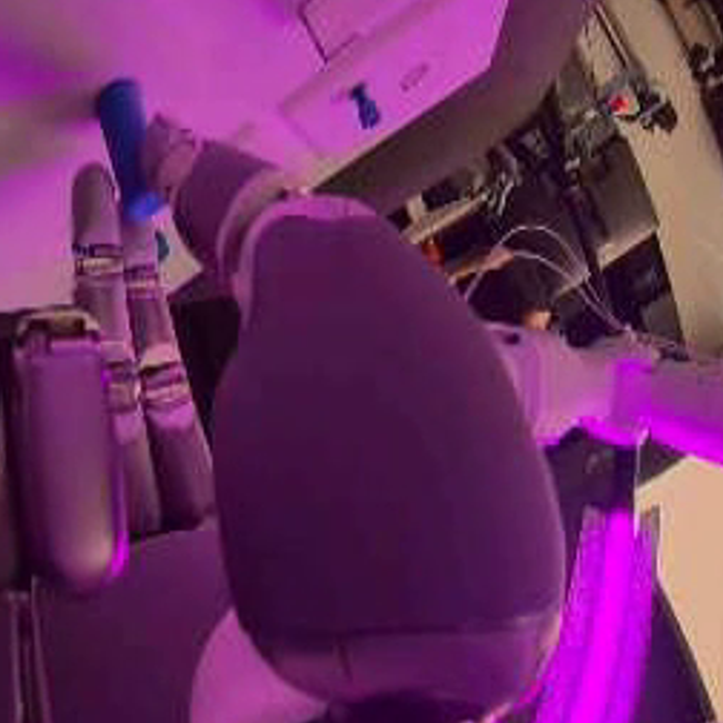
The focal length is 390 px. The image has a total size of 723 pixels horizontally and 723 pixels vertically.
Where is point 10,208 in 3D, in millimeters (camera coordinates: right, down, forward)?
(-154, -53, 117)

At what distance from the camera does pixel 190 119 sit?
0.153 meters

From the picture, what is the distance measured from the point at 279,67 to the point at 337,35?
39mm

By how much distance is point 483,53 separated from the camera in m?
0.279

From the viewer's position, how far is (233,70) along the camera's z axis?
14.1 cm

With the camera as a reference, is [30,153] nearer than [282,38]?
Yes

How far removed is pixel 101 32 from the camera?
84mm

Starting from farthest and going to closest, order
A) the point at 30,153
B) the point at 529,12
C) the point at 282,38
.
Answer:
the point at 529,12
the point at 282,38
the point at 30,153

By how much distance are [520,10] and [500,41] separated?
0.034 metres

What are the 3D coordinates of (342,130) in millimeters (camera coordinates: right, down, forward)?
(-8, -132, 260)

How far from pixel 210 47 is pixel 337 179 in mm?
253

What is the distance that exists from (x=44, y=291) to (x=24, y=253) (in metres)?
0.063

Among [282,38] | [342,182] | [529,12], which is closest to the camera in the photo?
[282,38]

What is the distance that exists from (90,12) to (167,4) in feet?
0.089

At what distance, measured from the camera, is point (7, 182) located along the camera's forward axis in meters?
0.103

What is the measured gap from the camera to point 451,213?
1.659 m

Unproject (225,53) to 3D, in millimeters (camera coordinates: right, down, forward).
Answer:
(-50, -101, 129)

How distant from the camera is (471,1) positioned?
19.8cm

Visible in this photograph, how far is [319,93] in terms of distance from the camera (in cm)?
19.7

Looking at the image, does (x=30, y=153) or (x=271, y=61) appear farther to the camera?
(x=271, y=61)

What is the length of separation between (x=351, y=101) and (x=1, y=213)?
0.686 ft

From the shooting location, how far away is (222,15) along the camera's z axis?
4.38 inches

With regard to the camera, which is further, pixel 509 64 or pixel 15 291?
pixel 509 64
